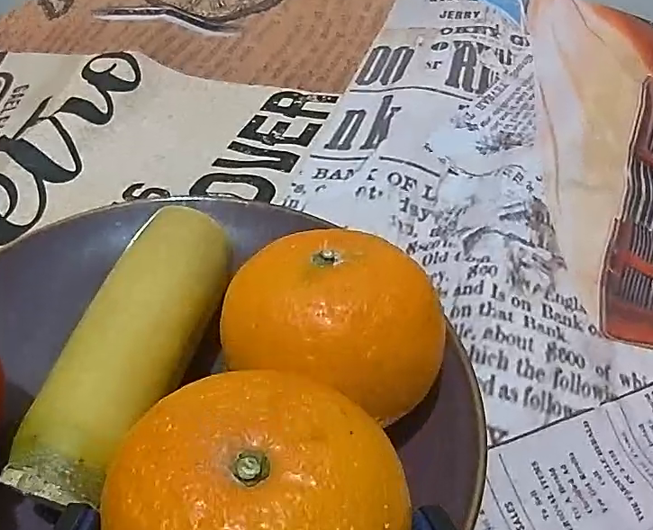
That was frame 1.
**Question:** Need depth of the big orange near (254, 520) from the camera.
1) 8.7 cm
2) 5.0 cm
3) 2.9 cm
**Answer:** 1)

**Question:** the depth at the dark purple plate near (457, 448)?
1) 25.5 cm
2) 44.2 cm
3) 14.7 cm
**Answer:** 3)

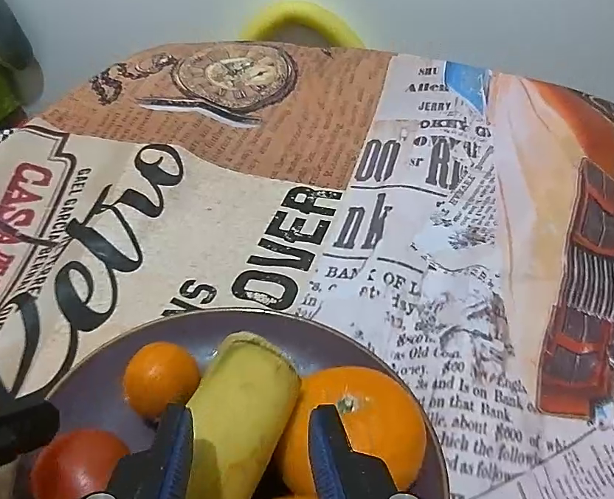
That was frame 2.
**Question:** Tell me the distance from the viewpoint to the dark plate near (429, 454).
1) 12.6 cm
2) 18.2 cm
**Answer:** 2)

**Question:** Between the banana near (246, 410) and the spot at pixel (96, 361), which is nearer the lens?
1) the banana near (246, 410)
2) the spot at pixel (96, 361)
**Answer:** 1)

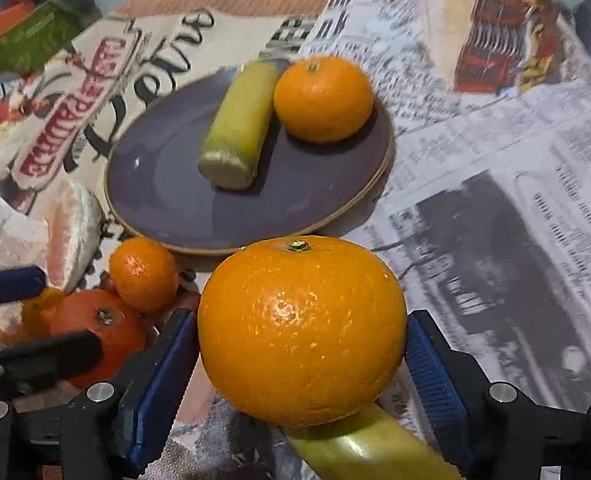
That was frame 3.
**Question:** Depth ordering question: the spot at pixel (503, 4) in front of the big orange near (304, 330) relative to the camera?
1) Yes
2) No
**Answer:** 2)

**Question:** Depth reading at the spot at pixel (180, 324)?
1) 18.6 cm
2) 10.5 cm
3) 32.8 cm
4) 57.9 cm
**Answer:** 2)

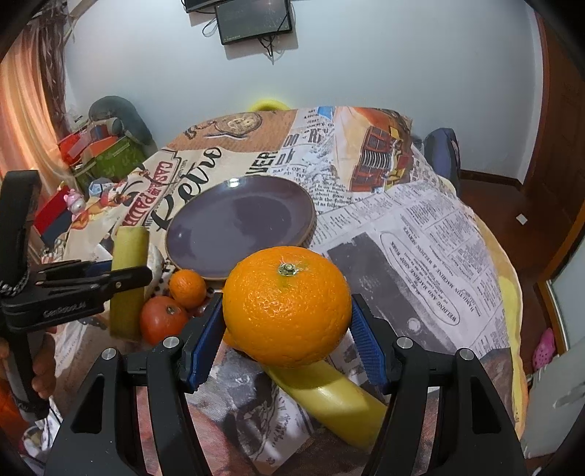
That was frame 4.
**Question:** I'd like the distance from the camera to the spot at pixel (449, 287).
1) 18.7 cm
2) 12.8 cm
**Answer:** 1)

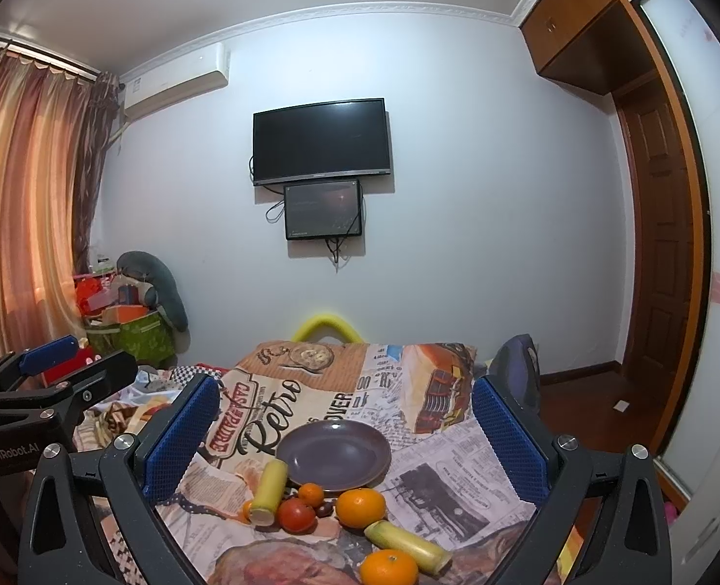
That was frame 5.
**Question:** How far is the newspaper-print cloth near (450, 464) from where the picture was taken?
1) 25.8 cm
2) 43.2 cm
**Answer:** 2)

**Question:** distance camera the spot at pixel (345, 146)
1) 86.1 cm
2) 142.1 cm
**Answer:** 2)

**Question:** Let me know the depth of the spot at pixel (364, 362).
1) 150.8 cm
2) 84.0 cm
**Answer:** 2)

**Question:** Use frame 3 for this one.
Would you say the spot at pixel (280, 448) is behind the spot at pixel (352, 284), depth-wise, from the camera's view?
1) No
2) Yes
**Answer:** 2)

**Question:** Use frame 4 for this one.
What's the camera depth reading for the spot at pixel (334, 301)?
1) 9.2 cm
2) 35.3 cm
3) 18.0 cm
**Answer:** 1)

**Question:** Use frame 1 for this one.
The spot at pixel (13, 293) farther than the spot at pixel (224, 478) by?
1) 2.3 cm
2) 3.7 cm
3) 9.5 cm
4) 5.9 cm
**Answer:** 3)

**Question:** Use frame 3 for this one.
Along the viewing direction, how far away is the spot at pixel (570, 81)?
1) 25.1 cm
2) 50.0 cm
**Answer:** 1)

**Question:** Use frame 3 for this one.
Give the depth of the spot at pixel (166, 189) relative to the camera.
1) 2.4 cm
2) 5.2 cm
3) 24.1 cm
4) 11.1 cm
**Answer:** 3)

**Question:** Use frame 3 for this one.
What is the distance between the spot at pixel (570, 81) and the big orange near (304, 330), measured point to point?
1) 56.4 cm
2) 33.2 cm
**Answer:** 2)

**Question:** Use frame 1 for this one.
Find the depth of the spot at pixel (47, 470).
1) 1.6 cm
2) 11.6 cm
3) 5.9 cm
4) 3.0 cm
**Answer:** 2)

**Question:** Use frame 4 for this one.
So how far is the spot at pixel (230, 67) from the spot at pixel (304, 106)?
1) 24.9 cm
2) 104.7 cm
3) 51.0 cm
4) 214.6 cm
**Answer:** 3)

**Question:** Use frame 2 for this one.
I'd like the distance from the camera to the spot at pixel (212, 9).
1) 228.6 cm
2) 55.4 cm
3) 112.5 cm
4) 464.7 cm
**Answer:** 3)

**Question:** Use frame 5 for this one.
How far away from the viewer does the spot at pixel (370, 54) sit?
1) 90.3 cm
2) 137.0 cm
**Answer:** 2)

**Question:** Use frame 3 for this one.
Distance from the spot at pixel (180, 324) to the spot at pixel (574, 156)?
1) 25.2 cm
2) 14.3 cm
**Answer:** 1)

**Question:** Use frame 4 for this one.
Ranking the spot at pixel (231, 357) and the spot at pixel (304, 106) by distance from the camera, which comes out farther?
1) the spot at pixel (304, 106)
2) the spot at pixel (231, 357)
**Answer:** 1)

